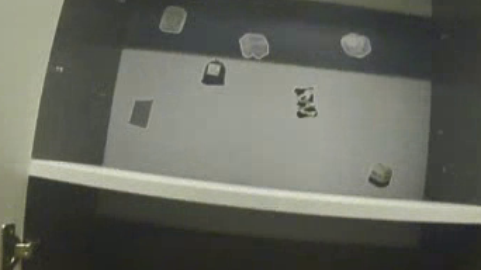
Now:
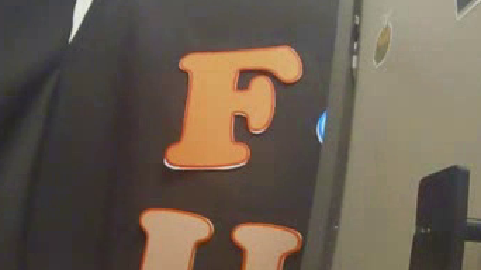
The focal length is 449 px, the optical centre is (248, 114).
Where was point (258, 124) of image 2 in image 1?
out of view
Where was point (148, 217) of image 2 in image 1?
out of view
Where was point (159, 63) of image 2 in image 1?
out of view
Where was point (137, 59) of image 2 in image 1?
out of view
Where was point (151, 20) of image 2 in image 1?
out of view
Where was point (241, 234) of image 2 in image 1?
hidden
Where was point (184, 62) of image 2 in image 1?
out of view
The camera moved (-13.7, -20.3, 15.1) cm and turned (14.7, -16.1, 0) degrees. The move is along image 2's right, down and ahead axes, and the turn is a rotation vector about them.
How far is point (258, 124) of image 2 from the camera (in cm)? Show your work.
In image 1: out of view, so can't triangulate
Estimated depth: about 88.3 cm
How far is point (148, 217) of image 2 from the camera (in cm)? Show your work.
In image 1: out of view, so can't triangulate
Estimated depth: about 83.6 cm
